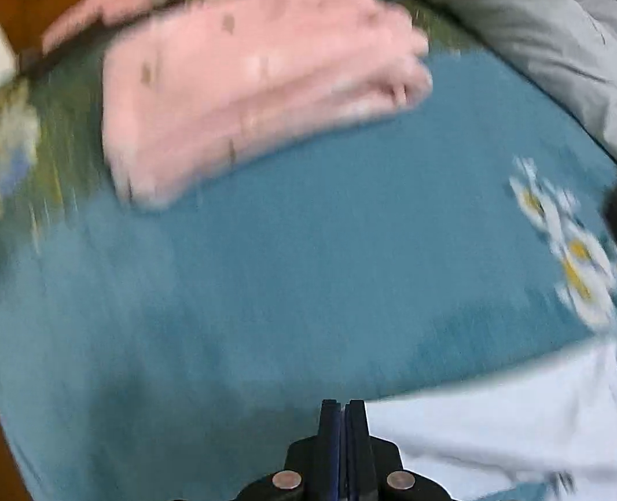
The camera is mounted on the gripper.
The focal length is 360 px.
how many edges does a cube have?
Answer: twelve edges
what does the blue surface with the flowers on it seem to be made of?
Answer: woven fabric, maybe cotton
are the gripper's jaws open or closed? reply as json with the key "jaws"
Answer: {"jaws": "closed"}
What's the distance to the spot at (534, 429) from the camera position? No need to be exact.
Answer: 7 inches.
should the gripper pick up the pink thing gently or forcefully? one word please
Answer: gently
